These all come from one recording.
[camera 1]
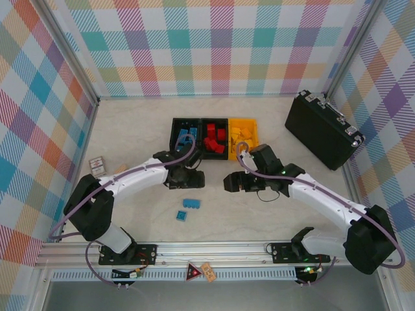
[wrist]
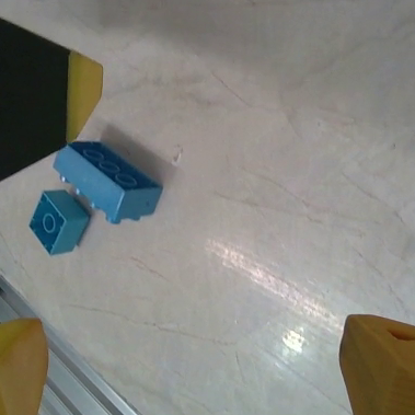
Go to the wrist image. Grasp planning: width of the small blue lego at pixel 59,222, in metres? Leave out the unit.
0.037
